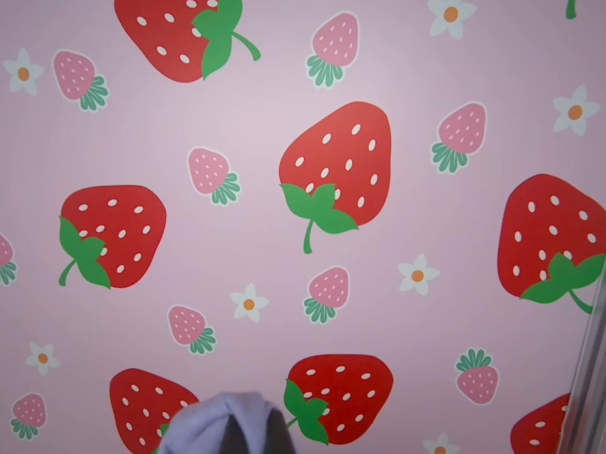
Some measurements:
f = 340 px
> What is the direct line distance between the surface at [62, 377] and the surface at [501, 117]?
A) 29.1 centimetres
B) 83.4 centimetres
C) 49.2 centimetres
B
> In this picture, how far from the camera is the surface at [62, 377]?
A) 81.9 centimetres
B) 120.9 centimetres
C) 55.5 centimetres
C
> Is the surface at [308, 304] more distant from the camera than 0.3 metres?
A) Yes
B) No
A
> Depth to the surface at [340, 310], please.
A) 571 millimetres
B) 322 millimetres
A
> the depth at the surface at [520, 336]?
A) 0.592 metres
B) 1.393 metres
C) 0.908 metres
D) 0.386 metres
A
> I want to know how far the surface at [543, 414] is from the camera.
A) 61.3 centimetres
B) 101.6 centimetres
A
